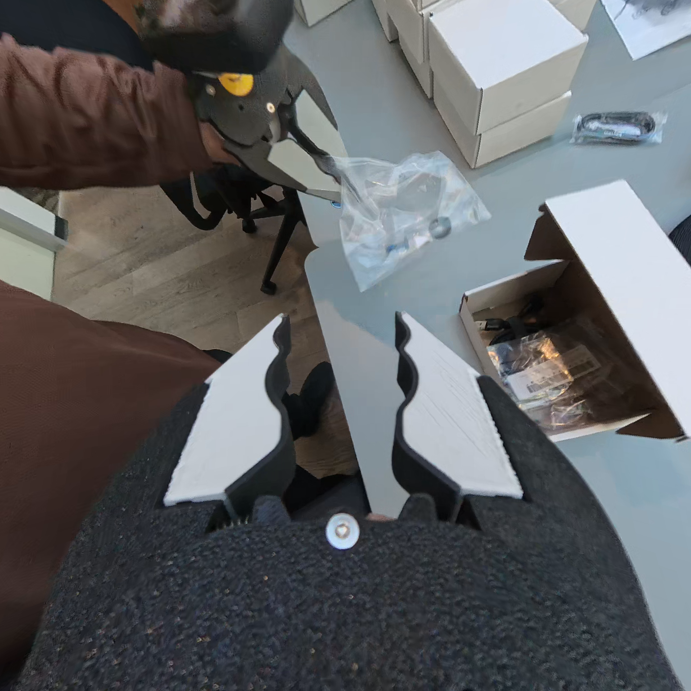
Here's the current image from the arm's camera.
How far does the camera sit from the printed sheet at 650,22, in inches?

15.1 inches

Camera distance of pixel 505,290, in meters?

0.306 meters

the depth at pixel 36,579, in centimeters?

14.5 centimeters

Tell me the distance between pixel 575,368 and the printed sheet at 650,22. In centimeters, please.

50.1 centimeters

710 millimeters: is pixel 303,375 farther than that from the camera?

yes

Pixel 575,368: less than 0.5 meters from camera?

yes

